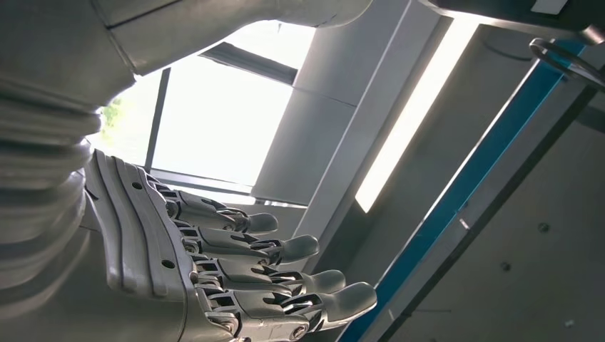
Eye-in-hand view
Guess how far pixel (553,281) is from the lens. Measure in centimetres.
137.9
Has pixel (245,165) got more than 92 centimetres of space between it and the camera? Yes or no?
yes
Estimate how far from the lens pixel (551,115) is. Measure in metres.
1.220
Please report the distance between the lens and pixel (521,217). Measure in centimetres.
146.7
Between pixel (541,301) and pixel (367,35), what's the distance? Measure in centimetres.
159.2
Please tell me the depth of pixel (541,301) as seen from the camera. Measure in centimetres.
141.3
